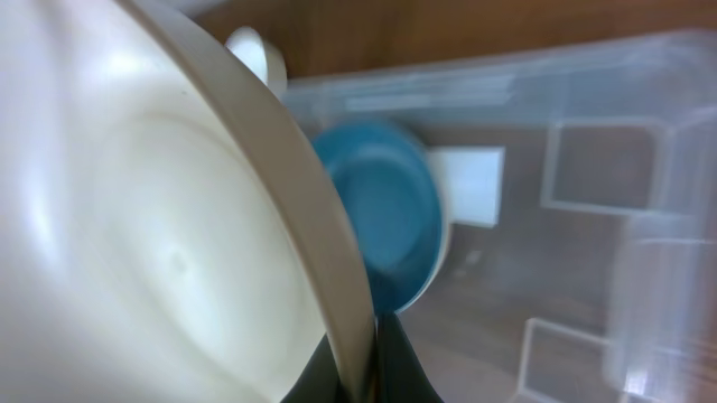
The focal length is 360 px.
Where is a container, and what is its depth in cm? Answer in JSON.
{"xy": [561, 314], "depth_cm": 30.8}
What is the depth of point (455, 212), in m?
0.369
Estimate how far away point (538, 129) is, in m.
0.316
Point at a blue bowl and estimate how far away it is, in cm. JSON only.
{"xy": [370, 151], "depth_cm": 39.5}
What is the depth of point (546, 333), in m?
0.317
